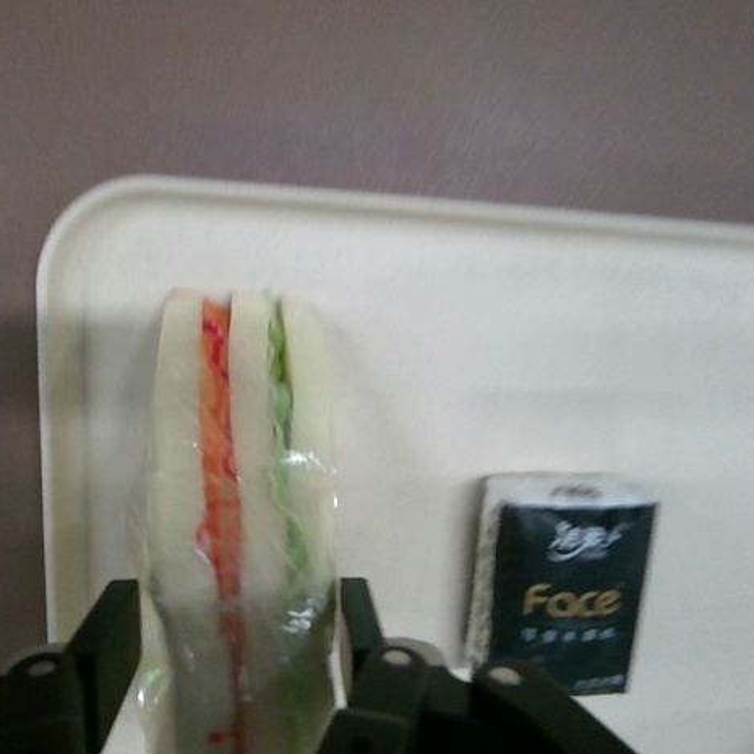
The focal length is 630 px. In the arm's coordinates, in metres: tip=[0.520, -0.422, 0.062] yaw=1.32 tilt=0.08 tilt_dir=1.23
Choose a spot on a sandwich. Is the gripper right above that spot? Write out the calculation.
Sandwich: at (245, 487)
Where the gripper would land: (278, 599)
Error right in the image ≈ -0.007 m
Error up in the image ≈ 0.031 m
Image right, in the arm's axes = (cos(yaw), sin(yaw)) = (cos(1.32), sin(1.32)) = (0.248, 0.969)
Image up, in the arm's axes = (-sin(yaw), cos(yaw)) = (-0.969, 0.248)
Move = error right * image right + error up * image up = -0.007 * (0.248, 0.969) + 0.031 * (-0.969, 0.248) = (-0.032, 0.001) m
New position = tip + move = (0.520, -0.422) + (-0.032, 0.001) = (0.488, -0.421) m
Length of the move = sqrt((-0.032)^2 + 0.001^2) = 0.032 m
Lined up (within 0.02 m)? 0.032 >= 0.02, so no
